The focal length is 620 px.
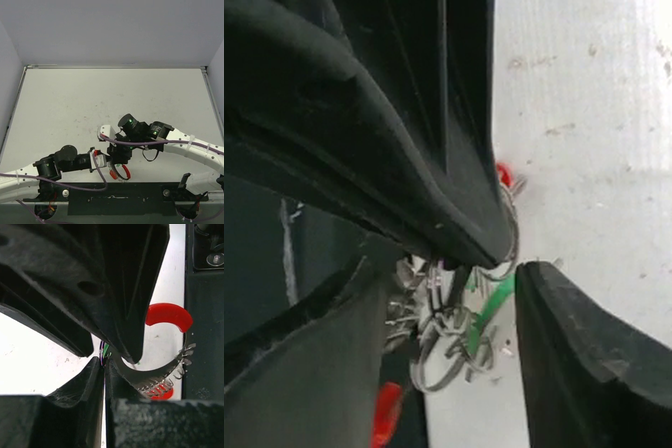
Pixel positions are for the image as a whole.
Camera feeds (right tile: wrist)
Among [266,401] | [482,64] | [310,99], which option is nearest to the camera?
[266,401]

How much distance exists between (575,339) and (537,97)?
0.706 feet

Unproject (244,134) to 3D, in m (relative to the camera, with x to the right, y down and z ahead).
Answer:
(-0.031, -0.014, 0.096)

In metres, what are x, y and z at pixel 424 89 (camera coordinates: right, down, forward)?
(-0.004, -0.026, 0.118)

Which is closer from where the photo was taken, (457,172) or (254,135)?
(254,135)

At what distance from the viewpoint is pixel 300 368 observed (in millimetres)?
84

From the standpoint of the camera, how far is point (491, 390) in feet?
1.045

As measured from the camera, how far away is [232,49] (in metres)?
0.068

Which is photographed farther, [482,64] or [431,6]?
[482,64]

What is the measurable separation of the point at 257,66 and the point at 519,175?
0.233 metres

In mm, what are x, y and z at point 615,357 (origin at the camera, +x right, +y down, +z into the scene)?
(23, 18, 84)

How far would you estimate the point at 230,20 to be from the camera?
0.203 ft

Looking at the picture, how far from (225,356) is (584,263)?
0.760 feet

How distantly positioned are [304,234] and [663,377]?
0.272 m

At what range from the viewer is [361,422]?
116 mm

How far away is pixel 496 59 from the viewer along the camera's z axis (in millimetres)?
292

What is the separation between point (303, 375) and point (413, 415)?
0.858ft

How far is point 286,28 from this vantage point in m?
0.068

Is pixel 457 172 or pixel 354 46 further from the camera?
pixel 457 172

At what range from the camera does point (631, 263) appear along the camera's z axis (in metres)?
0.294

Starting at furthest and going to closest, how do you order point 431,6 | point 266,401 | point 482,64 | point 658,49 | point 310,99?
point 658,49 → point 482,64 → point 431,6 → point 310,99 → point 266,401

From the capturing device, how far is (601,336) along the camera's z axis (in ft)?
0.304

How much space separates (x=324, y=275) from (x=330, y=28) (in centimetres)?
26.2
